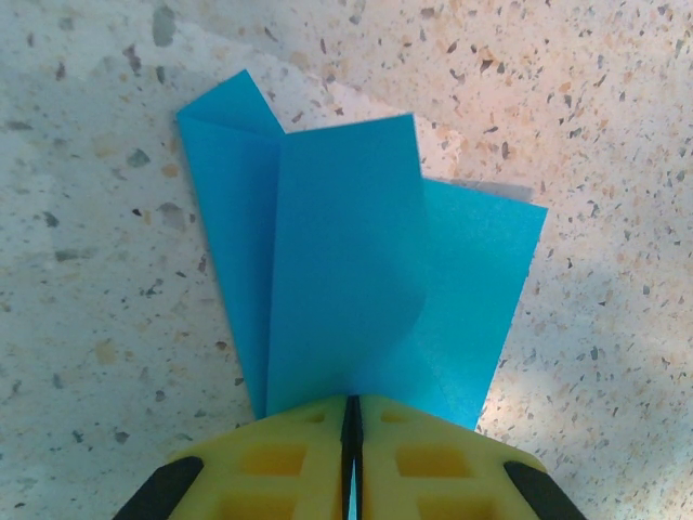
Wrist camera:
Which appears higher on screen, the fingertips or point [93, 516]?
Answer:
The fingertips.
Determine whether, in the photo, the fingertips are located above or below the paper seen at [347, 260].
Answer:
Below.
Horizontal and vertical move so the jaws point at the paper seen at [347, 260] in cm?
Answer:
0.1 cm to the left, 3.6 cm up.
